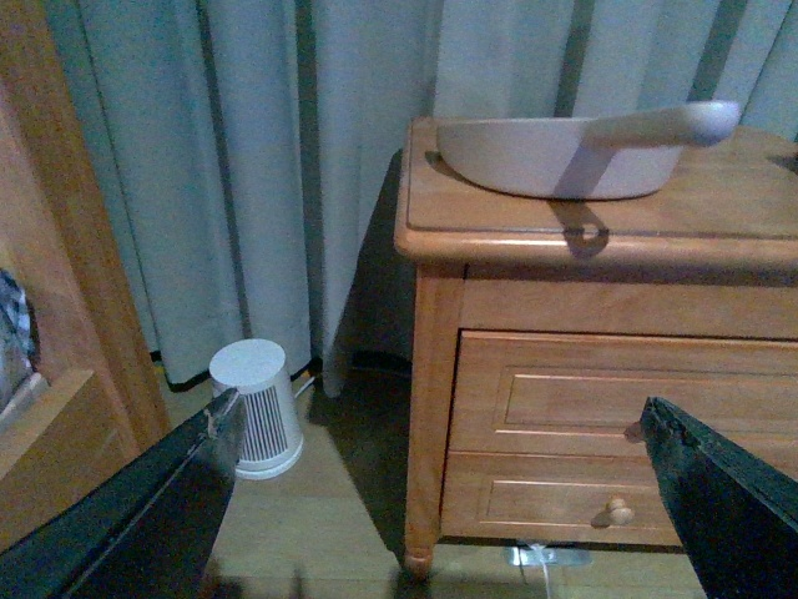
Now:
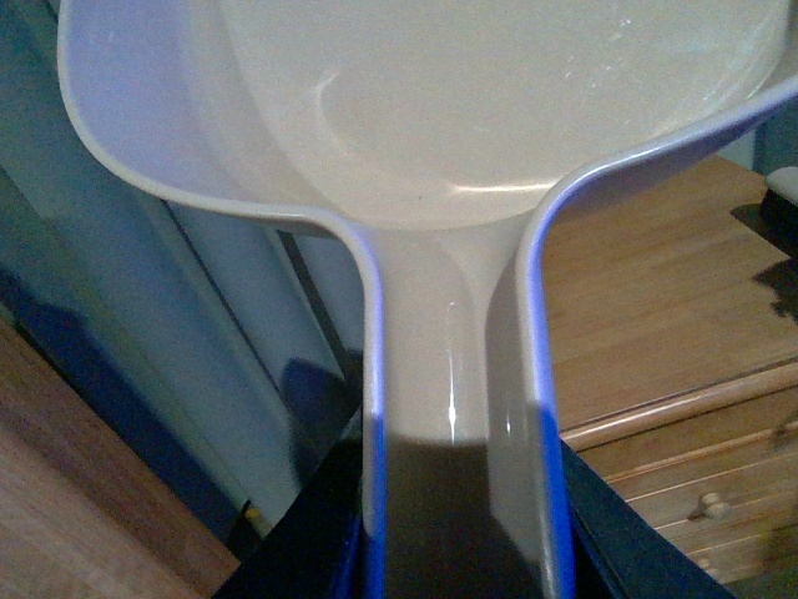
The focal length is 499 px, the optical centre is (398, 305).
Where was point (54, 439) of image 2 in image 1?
[32, 107]
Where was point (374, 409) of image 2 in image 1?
moved
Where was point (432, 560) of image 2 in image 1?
moved
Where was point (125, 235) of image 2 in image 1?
[155, 39]
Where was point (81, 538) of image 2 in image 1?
[20, 228]
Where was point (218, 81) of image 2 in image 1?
out of view
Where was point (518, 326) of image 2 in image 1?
moved
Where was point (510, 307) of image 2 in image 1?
moved
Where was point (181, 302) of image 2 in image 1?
[184, 137]
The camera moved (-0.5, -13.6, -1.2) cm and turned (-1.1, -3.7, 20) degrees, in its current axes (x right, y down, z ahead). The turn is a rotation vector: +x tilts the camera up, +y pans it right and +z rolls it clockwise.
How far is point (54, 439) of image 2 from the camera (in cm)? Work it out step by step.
Same point in image 1: (32, 107)
Lens distortion: small
With the camera's turn undone = (32, 107) rotated by (1.1, 3.7, -20) degrees = (33, 232)
Parallax in y = 232 - 439 = -207 px
Pixels from centre = 232 - 305 = -73 px
Depth = (focal length * move down - pixels from centre * move ahead) / parallax = (499 * (-13.6) - (-73) * (-1.2)) / (-207) = (-6786.4 - 87.6) / (-207) = -6874 / (-207) = 33.2 cm
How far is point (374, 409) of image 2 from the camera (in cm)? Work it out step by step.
Same point in image 1: it moved, so can't triangulate
Depth by eye: about 7.7 cm
